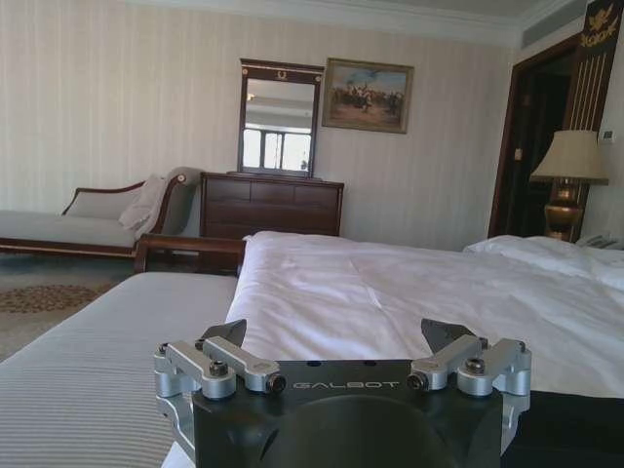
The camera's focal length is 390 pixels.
Which lies at a shorter distance from the camera: point [460, 297] or point [218, 169]? Return JSON.
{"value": "point [460, 297]"}
Compute the depth of point [25, 22] in camera coordinates. Answer in metres. Return JSON.
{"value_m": 3.22}
From the camera, how far is point [115, 352], in metres? Return JSON.
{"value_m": 0.88}
What distance separates point [448, 229] from the camera, in metres? Return JSON.
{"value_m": 3.78}
Please tell me the depth of point [36, 311] as seen from the camera. Answer in metres. Return JSON.
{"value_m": 2.15}
If I drew a straight line from point [218, 169] to point [25, 22], how long would it be, in metres? Return JSON.
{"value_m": 1.98}
How far does point [562, 157] lie from the point of view of this shot, in metres? Return JSON.
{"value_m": 2.36}
